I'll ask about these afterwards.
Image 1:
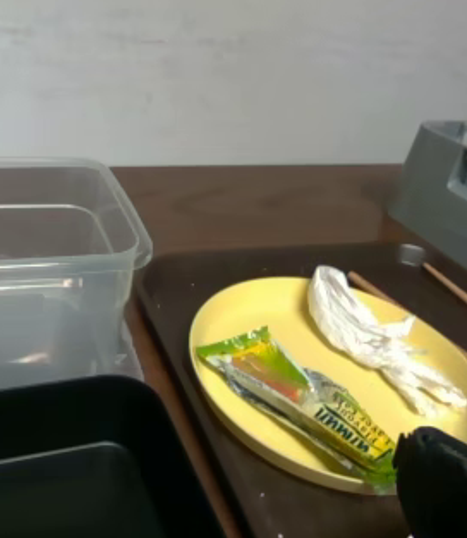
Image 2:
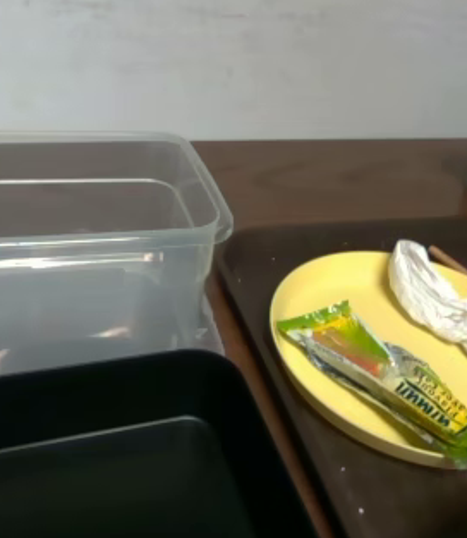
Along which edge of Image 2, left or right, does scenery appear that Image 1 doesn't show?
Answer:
left
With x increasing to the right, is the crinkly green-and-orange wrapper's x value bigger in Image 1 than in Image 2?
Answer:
no
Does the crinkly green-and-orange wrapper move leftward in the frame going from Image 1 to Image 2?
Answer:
no
